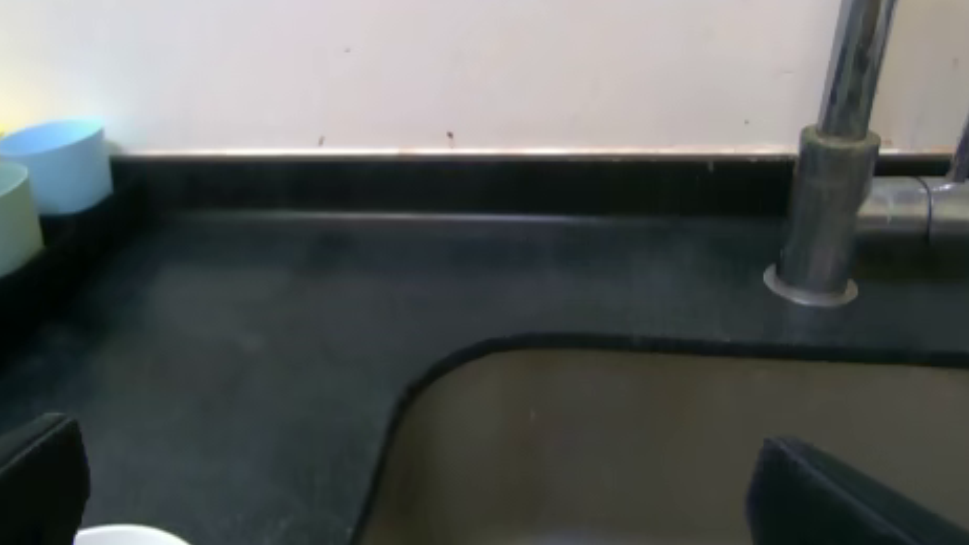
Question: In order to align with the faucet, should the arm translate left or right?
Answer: right

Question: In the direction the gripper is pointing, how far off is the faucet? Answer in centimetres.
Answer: 25.2cm

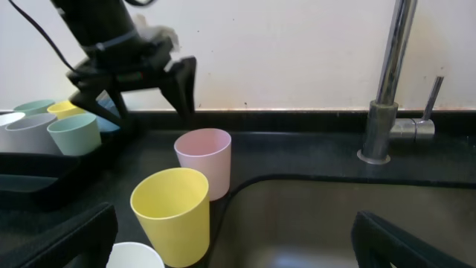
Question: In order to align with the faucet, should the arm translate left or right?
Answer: right

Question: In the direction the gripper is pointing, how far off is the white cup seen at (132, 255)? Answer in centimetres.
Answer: 4.6cm

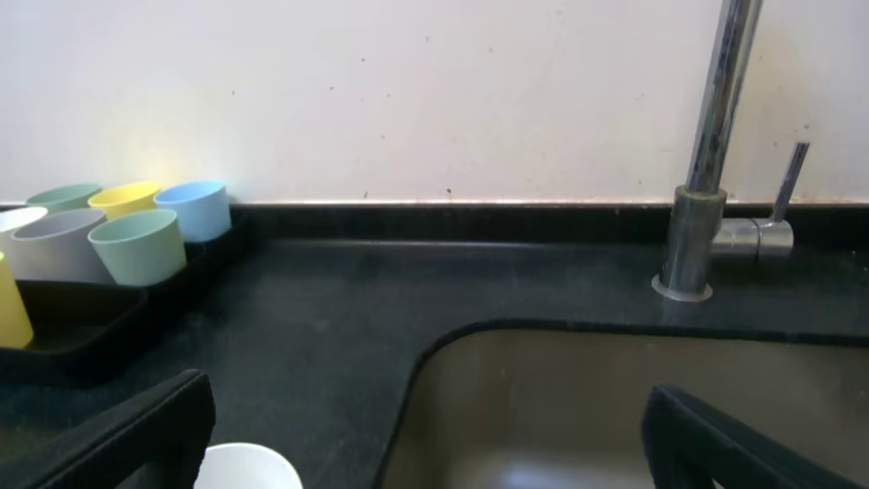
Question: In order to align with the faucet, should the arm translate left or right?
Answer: right

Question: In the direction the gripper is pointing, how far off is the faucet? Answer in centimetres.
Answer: 25.2cm

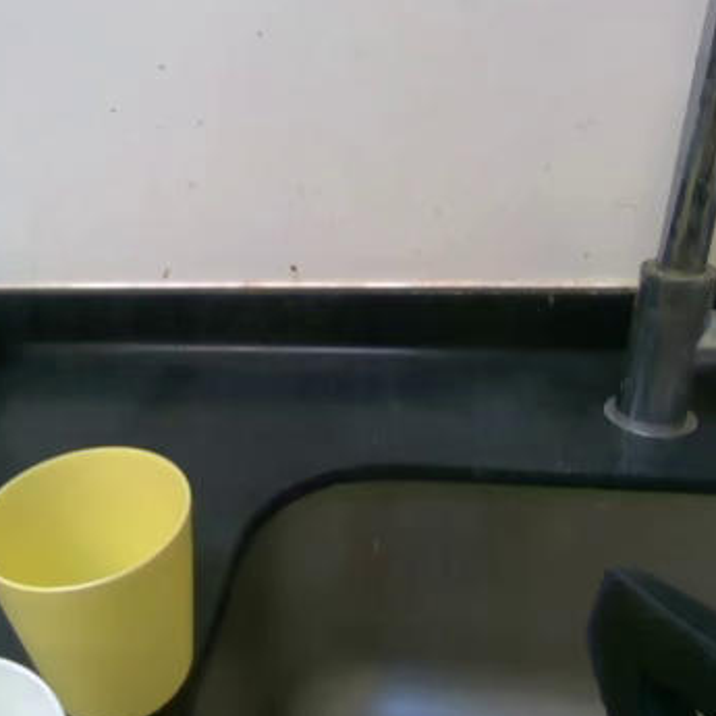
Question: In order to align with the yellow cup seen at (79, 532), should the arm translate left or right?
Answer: left

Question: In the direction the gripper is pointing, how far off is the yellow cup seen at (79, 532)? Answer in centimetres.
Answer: 13.1cm

